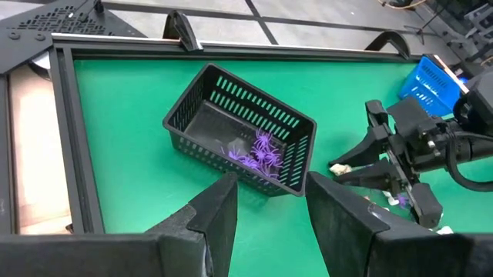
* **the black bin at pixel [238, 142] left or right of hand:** Left
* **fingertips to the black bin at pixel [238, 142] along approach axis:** 8.2 inches
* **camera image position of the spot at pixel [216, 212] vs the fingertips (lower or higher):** Lower
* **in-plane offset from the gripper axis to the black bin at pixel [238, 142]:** Left by 1.0 inches, then down by 2.3 inches
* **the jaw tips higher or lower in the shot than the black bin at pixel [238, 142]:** Lower
